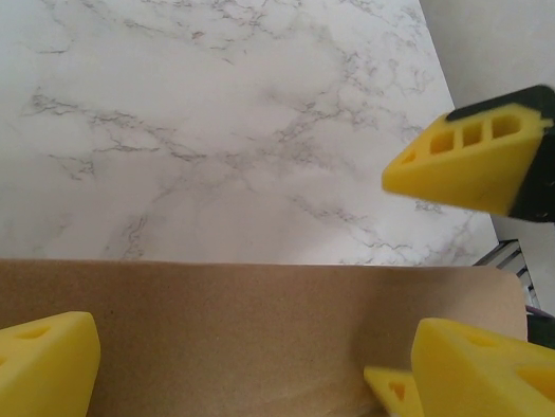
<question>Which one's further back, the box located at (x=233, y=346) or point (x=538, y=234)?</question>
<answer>point (x=538, y=234)</answer>
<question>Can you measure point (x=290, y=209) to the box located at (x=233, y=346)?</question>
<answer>about 0.250 m</answer>
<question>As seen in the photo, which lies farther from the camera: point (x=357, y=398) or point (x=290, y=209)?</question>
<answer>point (x=290, y=209)</answer>
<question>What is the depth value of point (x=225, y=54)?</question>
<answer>about 0.358 m</answer>
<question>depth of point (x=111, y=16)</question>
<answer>about 0.294 m</answer>
